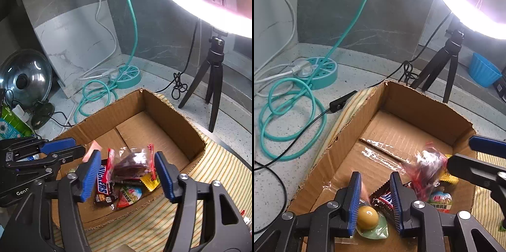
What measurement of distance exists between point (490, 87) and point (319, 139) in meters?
0.52

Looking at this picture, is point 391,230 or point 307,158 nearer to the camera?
point 391,230

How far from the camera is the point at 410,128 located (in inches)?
10.04

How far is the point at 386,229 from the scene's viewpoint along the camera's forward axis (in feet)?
0.47

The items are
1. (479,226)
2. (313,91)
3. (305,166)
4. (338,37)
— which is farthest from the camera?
(338,37)

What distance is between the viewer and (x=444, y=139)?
0.25 metres

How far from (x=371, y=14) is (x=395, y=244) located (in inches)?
17.69

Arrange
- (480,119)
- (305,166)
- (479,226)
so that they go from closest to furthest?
(479,226) < (305,166) < (480,119)

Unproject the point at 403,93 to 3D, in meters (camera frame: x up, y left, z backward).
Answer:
(0.051, -0.038, -0.234)

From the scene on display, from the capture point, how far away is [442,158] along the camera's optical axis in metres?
0.17

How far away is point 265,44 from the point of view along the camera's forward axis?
0.824 ft

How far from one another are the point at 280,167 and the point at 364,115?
0.524 ft

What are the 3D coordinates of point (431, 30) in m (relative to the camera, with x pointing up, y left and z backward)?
(0.304, -0.163, -0.386)

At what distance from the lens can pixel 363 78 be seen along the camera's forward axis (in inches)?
15.09

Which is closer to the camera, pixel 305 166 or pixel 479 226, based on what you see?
pixel 479 226

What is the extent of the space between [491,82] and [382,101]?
360 mm

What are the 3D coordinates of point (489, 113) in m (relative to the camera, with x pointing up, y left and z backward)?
(0.047, -0.360, -0.399)

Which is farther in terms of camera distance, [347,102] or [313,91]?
[313,91]

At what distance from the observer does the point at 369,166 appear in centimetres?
20.0

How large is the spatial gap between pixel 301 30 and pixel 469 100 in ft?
1.81

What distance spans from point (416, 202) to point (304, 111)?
275mm

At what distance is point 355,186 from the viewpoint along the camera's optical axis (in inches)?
3.76

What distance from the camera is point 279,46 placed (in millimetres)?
304
